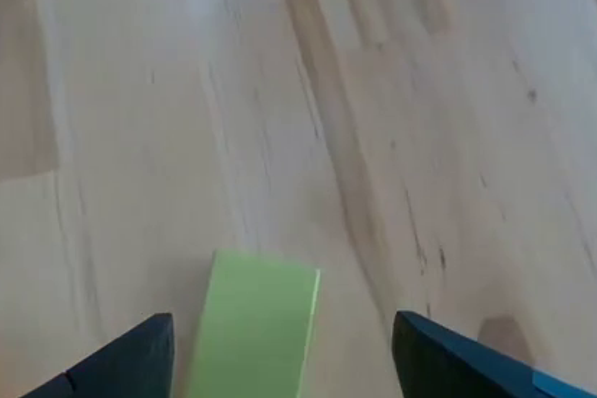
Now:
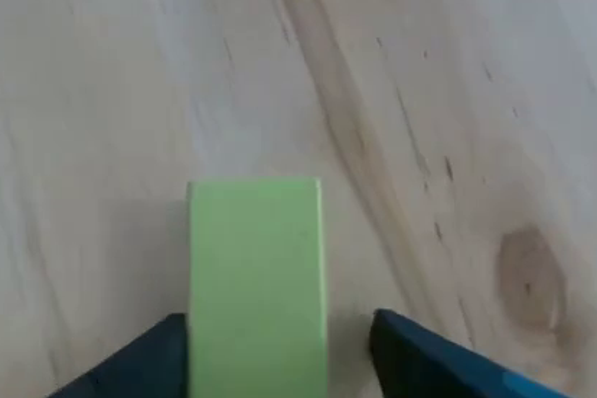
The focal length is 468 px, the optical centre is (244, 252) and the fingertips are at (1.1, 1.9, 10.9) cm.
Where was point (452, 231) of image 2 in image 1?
[440, 312]
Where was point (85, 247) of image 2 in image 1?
[131, 292]
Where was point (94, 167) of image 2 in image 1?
[145, 228]
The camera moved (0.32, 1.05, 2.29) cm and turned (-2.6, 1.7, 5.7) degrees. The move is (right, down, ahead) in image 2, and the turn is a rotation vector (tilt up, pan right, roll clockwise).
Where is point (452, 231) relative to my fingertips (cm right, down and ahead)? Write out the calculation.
Same point in image 1: (440, 312)
Lens distortion: small
With the camera's turn undone = (440, 312) rotated by (2.6, -1.7, -5.7) degrees = (427, 271)
Parallax in y = 271 - 231 = 40 px
Pixels from centre = 271 - 252 = 19 px
Depth = (focal length · move down - pixels from centre · move ahead) / parallax = (468 · 1.05 - 19 · 2.29) / 40 = (491.4 - 43.51) / 40 = 447.89 / 40 = 11.2 cm
Right of the camera = (x - centre x) · depth / focal length = (452 - 244) · 11.2 / 468 = 5.0 cm
Down from the camera = (y - centre y) · depth / focal length = (231 - 252) · 11.2 / 468 = -0.5 cm
Offset = (right, down, depth) - fingertips = (5.0, -0.5, 11.2) - (1.1, 1.9, 10.9) = (3.9, -2.4, 0.3) cm
Would the fingertips close on that exact spot? no
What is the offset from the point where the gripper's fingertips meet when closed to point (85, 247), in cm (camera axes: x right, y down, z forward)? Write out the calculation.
Same point in image 1: (131, 292)
Lens distortion: small
With the camera's turn undone = (131, 292) rotated by (2.6, -1.7, -5.7) degrees = (120, 283)
Parallax in y = 283 - 247 = 36 px
Pixels from centre = 283 - 252 = 31 px
Depth = (focal length · move down - pixels from centre · move ahead) / parallax = (468 · 1.05 - 31 · 2.29) / 36 = (491.4 - 70.99) / 36 = 420.41 / 36 = 11.7 cm
Right of the camera = (x - centre x) · depth / focal length = (85 - 244) · 11.7 / 468 = -4.0 cm
Down from the camera = (y - centre y) · depth / focal length = (247 - 252) · 11.7 / 468 = -0.1 cm
Offset = (right, down, depth) - fingertips = (-4.0, -0.1, 11.7) - (1.1, 1.9, 10.9) = (-5.1, -2.0, 0.8) cm
Would the fingertips close on that exact spot? no
